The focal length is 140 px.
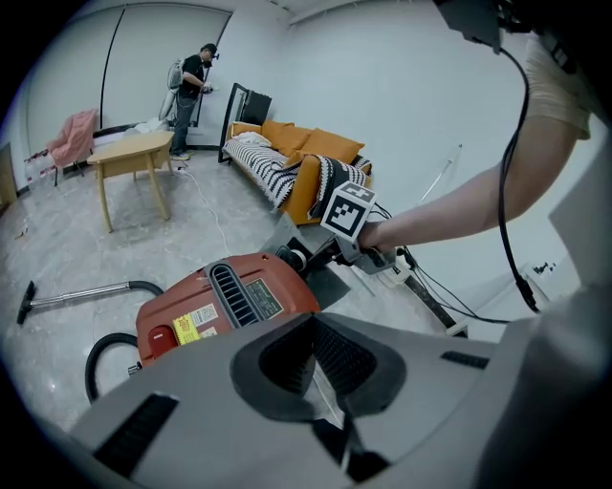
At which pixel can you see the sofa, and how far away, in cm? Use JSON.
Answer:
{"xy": [329, 148], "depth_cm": 101.8}

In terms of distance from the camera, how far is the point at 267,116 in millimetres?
1924

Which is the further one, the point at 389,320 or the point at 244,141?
the point at 244,141

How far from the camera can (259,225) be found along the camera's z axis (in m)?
0.98

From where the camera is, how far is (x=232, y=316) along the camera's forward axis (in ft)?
0.41

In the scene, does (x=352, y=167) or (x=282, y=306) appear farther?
(x=352, y=167)

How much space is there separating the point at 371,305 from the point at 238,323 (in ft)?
2.85

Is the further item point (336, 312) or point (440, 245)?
point (440, 245)

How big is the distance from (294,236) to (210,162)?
2.06m

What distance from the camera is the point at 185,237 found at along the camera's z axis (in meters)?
0.68

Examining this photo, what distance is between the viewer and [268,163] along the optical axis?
911 millimetres

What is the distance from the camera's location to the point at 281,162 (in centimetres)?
90.6

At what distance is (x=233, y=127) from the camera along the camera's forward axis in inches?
51.94

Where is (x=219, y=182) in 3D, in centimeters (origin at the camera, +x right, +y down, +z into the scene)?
(-88.7, -59.9, 124.8)

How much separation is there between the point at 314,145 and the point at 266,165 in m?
0.48

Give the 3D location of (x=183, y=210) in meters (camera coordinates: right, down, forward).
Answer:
(-0.878, -0.227, 0.814)

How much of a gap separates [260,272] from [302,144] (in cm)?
134.3

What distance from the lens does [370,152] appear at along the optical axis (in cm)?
104.4
